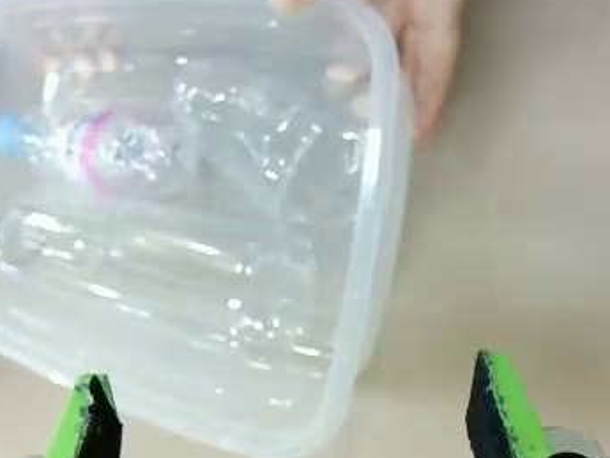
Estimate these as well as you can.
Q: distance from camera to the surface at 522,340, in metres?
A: approx. 0.369 metres
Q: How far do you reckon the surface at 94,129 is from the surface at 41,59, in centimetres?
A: approx. 6.9 centimetres
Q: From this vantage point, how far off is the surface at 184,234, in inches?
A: approx. 15.6 inches
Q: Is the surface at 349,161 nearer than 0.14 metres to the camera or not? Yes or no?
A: no
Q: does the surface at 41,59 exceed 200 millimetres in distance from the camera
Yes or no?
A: yes
